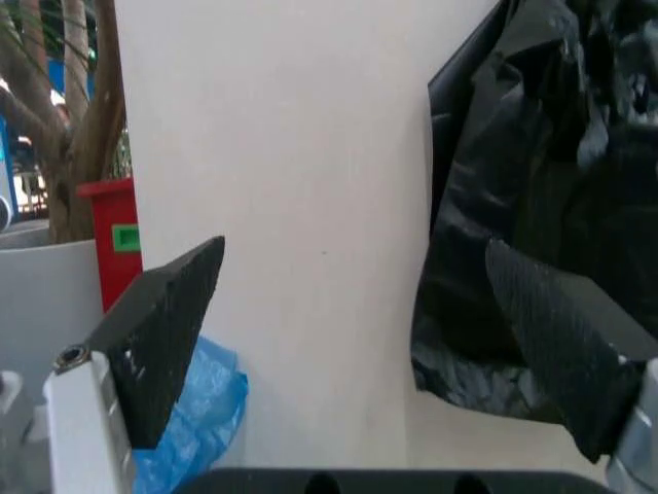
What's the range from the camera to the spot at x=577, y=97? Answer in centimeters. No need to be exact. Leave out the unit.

37

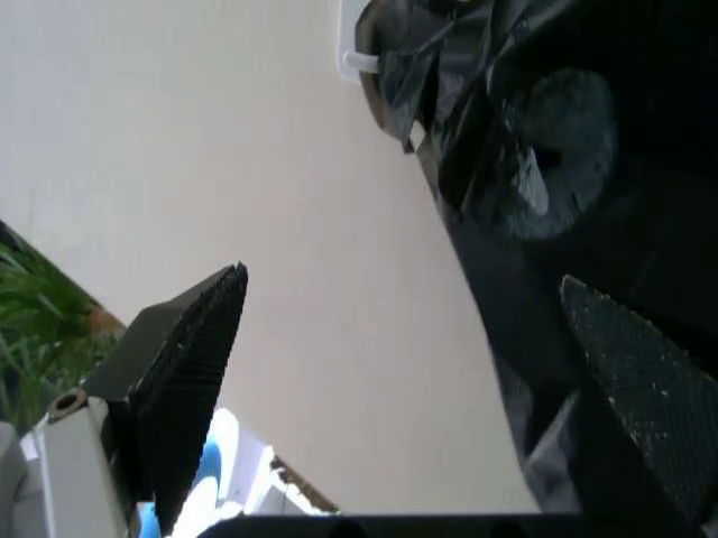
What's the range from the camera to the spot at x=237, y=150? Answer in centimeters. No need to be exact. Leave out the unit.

32

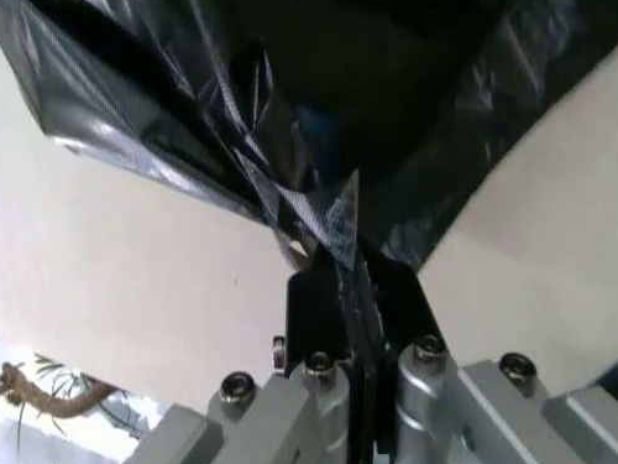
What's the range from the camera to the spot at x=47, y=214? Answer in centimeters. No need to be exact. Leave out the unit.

45

